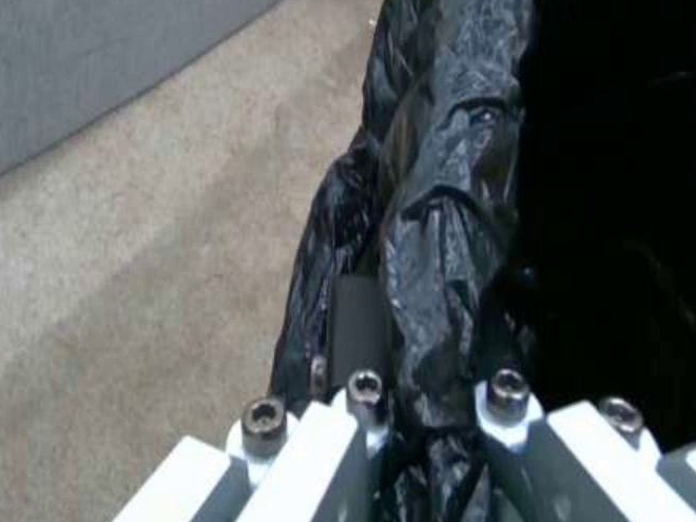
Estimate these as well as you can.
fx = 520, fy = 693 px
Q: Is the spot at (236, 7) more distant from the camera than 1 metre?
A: No
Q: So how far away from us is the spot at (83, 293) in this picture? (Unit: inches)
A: 19.1 inches
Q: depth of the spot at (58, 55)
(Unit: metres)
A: 0.510 metres
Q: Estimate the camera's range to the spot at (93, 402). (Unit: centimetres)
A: 43.6 centimetres
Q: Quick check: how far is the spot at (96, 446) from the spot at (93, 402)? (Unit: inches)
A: 1.2 inches
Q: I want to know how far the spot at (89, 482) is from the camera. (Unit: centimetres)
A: 40.4 centimetres
